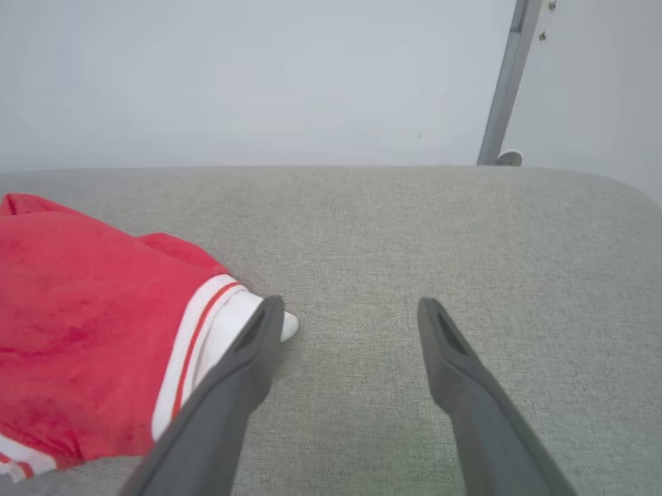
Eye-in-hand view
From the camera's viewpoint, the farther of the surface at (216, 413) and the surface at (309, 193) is the surface at (309, 193).
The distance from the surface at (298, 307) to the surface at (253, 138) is 15.4 in.
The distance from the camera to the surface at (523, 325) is 9.1 in.
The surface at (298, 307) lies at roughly 9.8 in from the camera.
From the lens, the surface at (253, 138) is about 21.9 in away.
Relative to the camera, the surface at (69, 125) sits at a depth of 21.9 in.
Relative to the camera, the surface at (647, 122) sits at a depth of 22.2 in.
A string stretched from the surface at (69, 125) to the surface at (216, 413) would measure 26.3 in.
